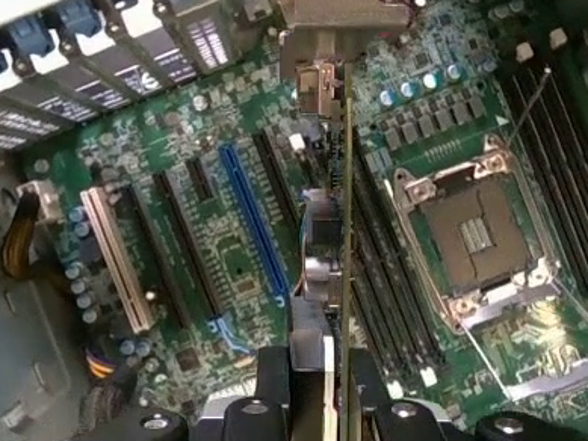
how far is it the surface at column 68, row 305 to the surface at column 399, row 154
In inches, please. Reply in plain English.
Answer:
My estimate is 8.5 in.
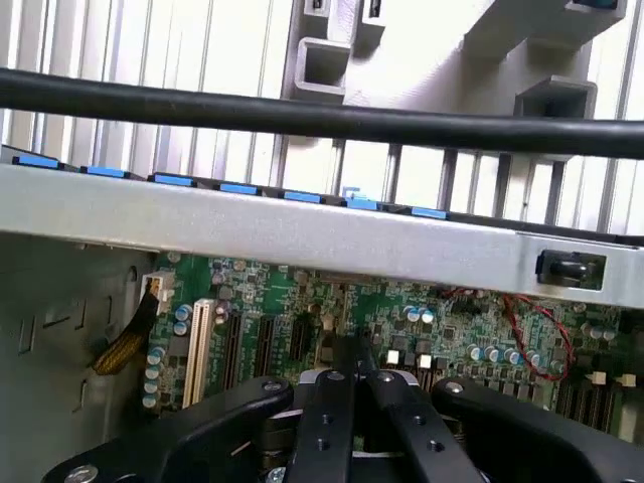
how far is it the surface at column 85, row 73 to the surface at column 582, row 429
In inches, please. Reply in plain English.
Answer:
My estimate is 12.4 in.
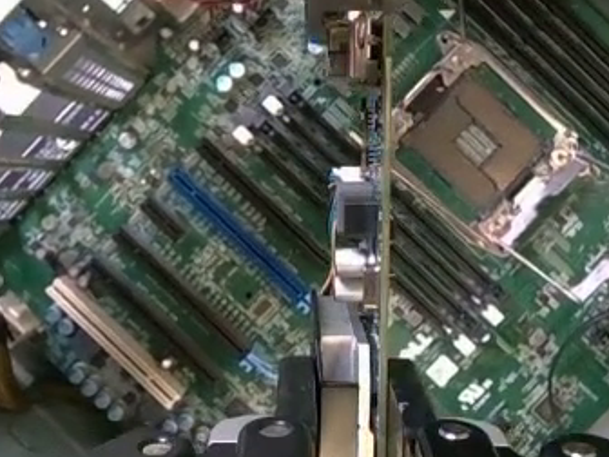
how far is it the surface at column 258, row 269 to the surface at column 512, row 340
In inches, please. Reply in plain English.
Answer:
My estimate is 5.2 in.
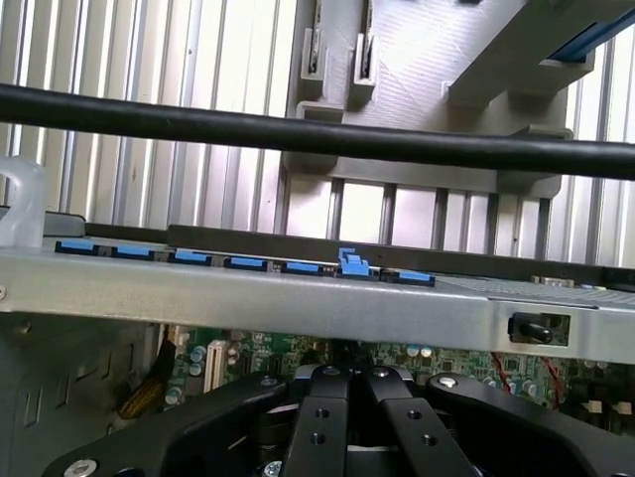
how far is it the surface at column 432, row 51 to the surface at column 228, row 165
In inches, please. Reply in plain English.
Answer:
My estimate is 6.8 in.
